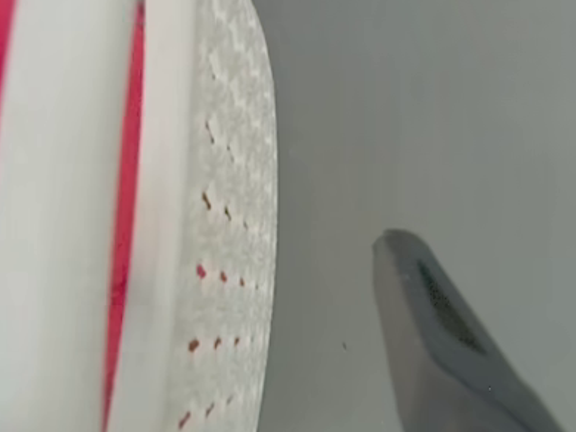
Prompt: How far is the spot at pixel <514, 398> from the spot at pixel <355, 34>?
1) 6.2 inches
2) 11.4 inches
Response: 1)

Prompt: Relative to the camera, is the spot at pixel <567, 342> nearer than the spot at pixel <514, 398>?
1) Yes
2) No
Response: 2)

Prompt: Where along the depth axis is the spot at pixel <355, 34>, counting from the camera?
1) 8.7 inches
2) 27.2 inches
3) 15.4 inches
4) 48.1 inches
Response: 1)

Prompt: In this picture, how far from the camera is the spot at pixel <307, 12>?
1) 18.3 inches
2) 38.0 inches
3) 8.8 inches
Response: 3)

